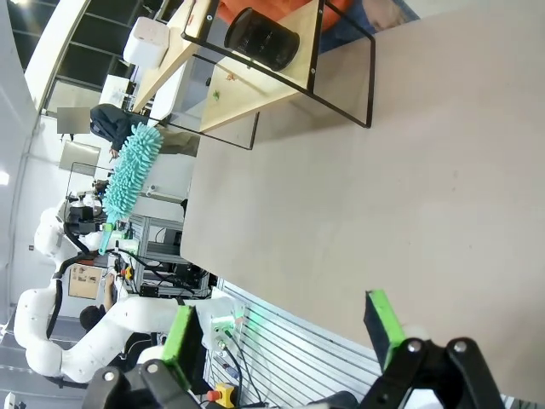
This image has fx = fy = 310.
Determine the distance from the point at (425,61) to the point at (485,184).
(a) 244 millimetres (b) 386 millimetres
a

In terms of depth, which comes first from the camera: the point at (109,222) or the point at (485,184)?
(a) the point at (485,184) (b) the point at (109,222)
a

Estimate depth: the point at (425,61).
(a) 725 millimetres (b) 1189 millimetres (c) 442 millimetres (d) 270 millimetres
c

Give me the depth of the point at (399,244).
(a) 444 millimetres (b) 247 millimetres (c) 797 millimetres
a

